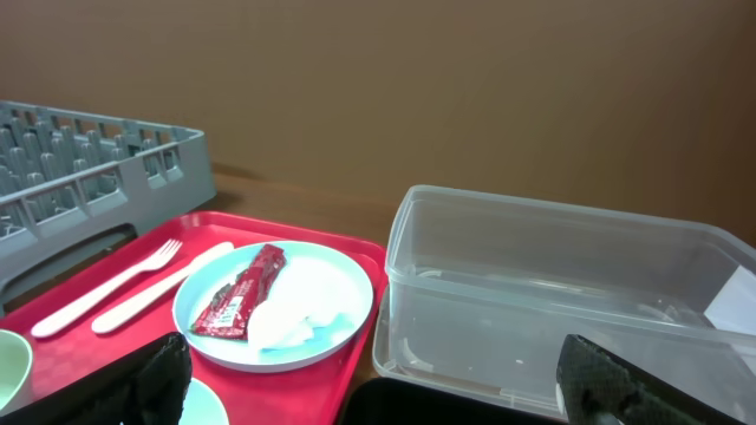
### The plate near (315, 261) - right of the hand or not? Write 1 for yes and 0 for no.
0

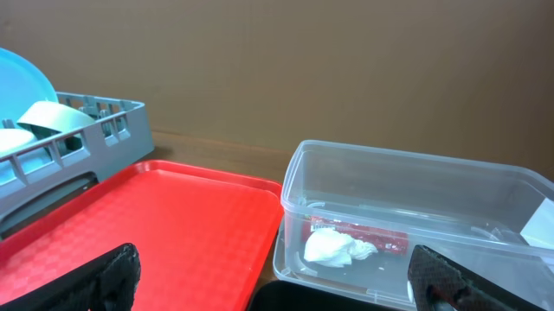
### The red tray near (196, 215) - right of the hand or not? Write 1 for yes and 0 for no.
0

